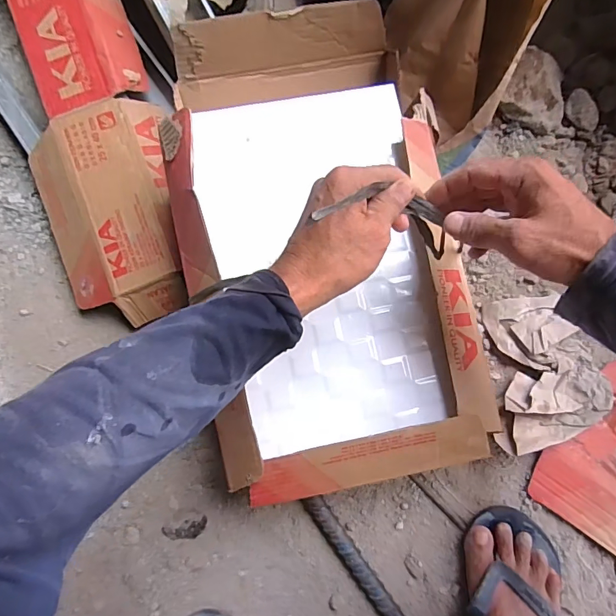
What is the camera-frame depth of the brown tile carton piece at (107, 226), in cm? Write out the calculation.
Edges: (107, 98), (137, 327)
Real size parallel to the image plane ≈ 29.9 cm
Size in the image = sqrt((137 - 107)^2 + (327 - 98)^2) = 231 px
Focal length ≈ 430 px
Depth = focal length * real size / size in the image = 430 * 29.9 / 231 = 55.7 cm
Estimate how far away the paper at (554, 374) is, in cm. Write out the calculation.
Edges: (523, 296), (540, 451)
Real size parallel to the image plane ≈ 18.8 cm
Size in the image = sqrt((540 - 523)^2 + (451 - 296)^2) = 156 px
Depth = focal length * real size / size in the image = 430 * 18.8 / 156 = 51.8 cm
